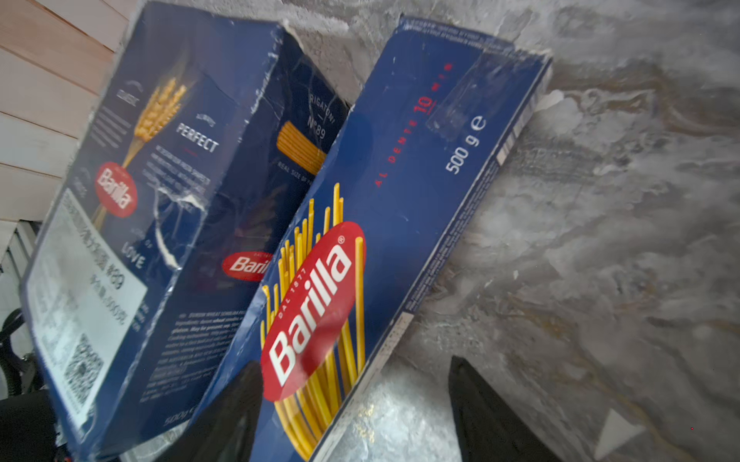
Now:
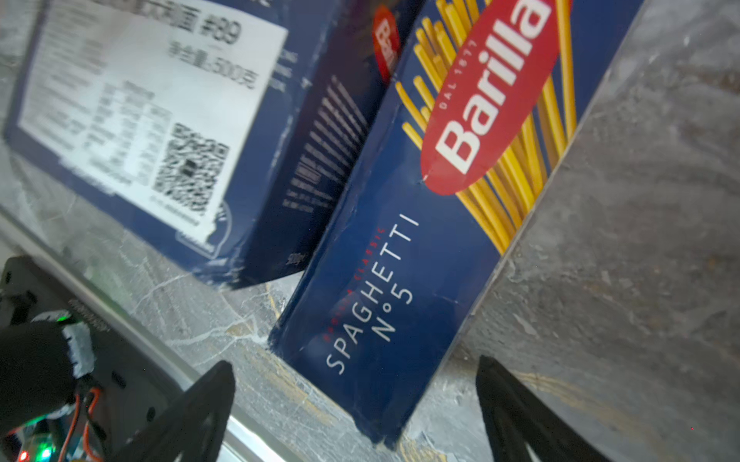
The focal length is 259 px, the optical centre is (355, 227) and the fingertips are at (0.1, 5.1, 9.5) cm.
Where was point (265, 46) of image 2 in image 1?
[134, 297]
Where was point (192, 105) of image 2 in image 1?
[92, 323]
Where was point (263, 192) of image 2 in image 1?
[115, 402]
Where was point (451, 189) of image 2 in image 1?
[272, 396]
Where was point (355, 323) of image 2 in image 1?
out of view
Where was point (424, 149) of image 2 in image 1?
[263, 350]
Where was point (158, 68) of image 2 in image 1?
[83, 289]
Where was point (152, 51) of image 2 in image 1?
[83, 275]
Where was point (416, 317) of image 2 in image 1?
out of view
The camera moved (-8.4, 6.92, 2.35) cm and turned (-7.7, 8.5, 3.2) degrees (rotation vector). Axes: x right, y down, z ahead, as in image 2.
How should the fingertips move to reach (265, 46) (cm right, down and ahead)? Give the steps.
In image 1: (134, 297)
Lens distortion: small
Corrected for the turn = (134, 297) rotated by (7.7, -8.5, -3.2) degrees = (71, 283)
Parallax in y = 283 - 46 = 237 px
Pixels from centre = 283 - 227 = 56 px
Depth = (focal length * move down - pixels from centre * move ahead) / parallax = (259 * 6.92 - 56 * 2.35) / 237 = (1792.28 - 131.6) / 237 = 1660.68 / 237 = 7.0 cm
Right of the camera ≈ -2.4 cm
Down from the camera ≈ -4.6 cm
From the fingertips = (right, down, depth) - fingertips = (-2.4, -4.6, 7.0) - (0.1, 5.1, 9.5) = (-2.5, -9.7, -2.5) cm
Between the fingers? no
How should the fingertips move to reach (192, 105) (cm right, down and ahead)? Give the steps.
In image 1: (92, 323)
Lens distortion: small
Corrected for the turn = (92, 323) rotated by (7.7, -8.5, -3.2) degrees = (22, 316)
Parallax in y = 316 - 105 = 211 px
Pixels from centre = 316 - 227 = 89 px
Depth = (focal length * move down - pixels from centre * move ahead) / parallax = (259 * 6.92 - 89 * 2.35) / 211 = (1792.28 - 209.15) / 211 = 1583.13 / 211 = 7.5 cm
Right of the camera ≈ -4.7 cm
Down from the camera ≈ -3.3 cm
From the fingertips = (right, down, depth) - fingertips = (-4.7, -3.3, 7.5) - (0.1, 5.1, 9.5) = (-4.8, -8.4, -2.0) cm
Between the fingers? no
